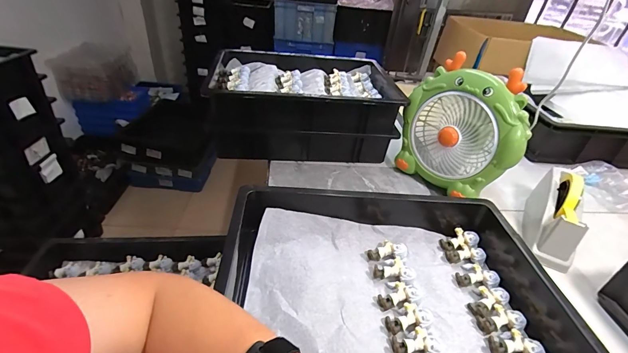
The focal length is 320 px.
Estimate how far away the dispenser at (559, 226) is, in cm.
63.9
